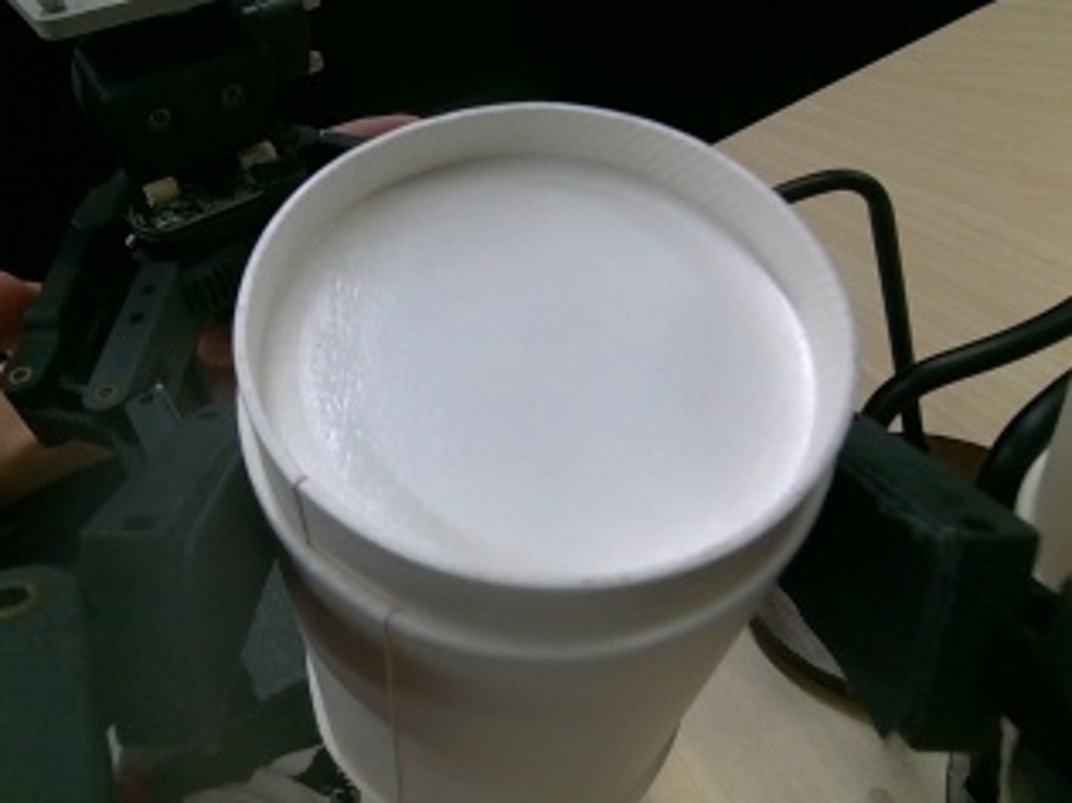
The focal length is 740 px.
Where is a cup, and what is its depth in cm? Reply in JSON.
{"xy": [532, 358], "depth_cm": 7.4}
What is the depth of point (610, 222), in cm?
8.3
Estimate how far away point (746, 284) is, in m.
0.08
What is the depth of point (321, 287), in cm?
7.8
